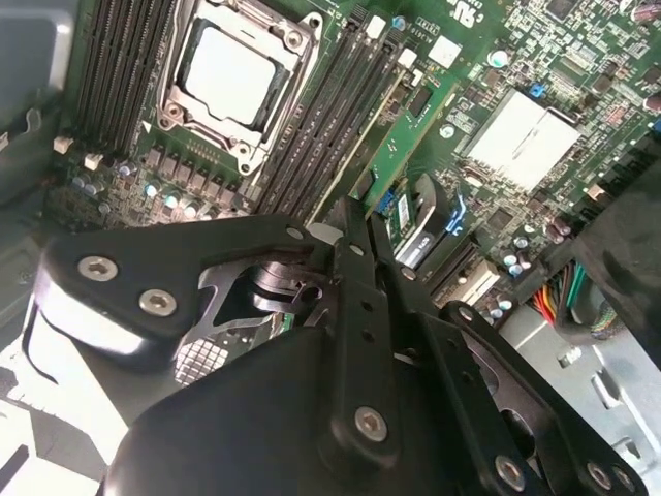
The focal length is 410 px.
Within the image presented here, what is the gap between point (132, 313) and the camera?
0.229ft

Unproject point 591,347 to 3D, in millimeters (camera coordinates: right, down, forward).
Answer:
(142, 56, 219)

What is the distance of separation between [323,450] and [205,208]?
0.237 metres

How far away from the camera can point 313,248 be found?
128 mm

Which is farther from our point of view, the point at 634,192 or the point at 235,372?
the point at 634,192

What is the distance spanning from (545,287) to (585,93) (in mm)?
112

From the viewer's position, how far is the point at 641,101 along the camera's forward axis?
21.4 centimetres

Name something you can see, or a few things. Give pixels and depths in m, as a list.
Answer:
- ram [398,154]: 0.166 m

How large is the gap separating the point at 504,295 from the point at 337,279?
0.692 ft

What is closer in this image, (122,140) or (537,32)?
(537,32)

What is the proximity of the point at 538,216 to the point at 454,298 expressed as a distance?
7.4 centimetres

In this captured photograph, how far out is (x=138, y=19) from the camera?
0.726 ft

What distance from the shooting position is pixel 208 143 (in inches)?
10.06

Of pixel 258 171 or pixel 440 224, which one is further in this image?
pixel 258 171

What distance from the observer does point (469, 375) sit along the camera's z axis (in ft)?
0.288

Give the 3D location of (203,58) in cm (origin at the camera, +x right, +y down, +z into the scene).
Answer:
(-6.9, -10.2, 22.3)

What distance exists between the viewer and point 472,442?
7.0 centimetres

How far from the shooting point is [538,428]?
0.095 meters
